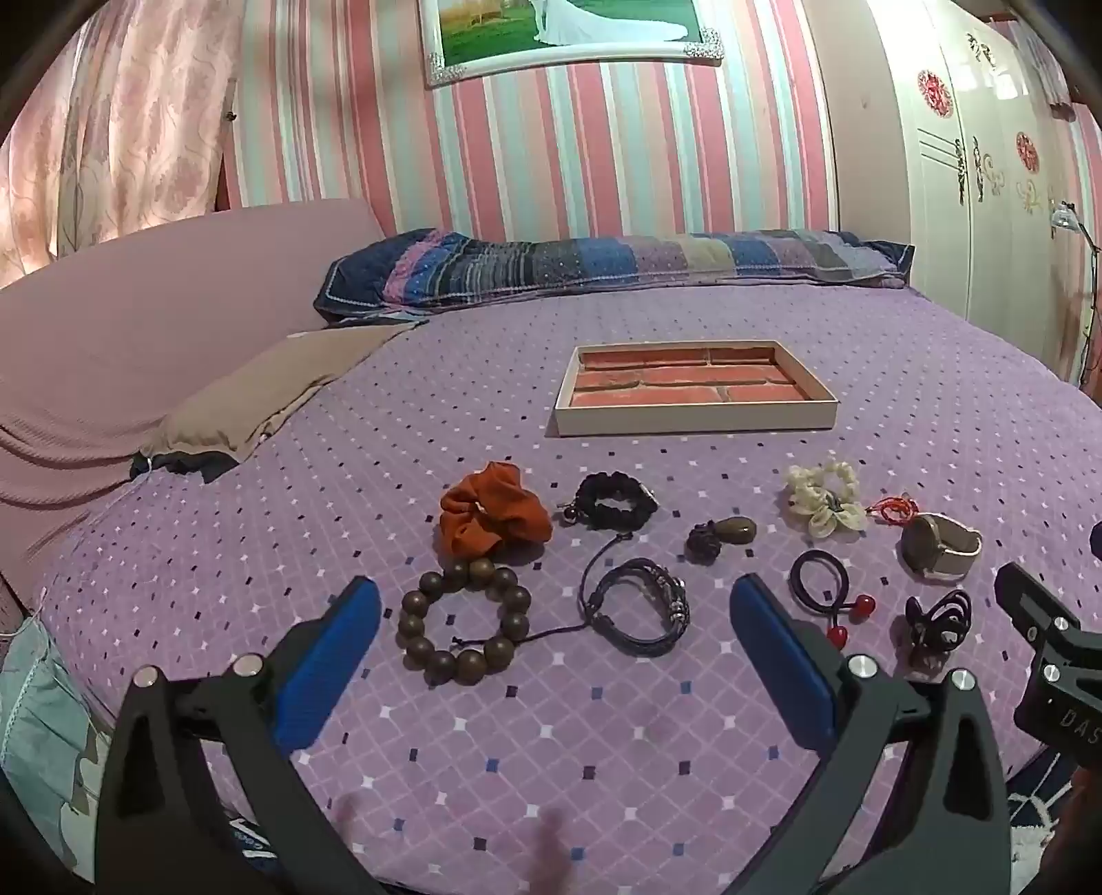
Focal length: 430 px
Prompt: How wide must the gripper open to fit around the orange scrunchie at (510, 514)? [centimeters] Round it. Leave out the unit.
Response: 5

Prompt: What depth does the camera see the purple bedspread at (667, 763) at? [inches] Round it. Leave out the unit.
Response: 7

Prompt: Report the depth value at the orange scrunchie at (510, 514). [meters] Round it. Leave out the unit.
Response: 0.30

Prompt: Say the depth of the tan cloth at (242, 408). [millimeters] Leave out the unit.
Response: 660

